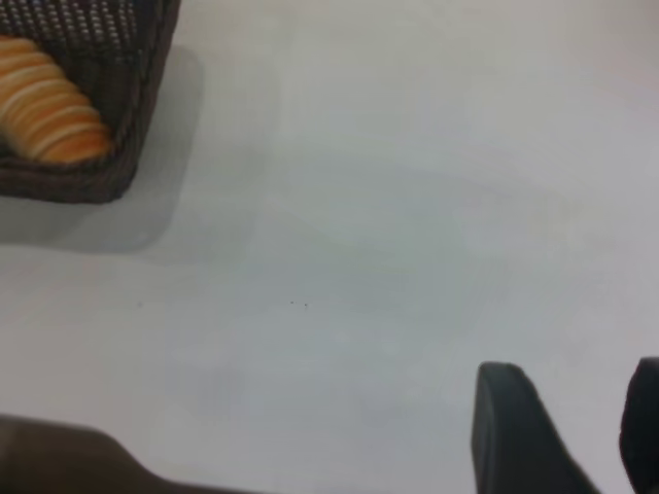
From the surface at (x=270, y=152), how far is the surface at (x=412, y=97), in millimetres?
134 mm.
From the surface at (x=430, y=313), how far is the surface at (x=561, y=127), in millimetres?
210 mm.
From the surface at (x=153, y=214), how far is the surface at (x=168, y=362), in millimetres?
116 mm.
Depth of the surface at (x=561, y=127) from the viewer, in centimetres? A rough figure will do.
53 cm.
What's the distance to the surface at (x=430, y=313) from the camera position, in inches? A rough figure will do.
18 in.
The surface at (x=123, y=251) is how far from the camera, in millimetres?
456 mm.
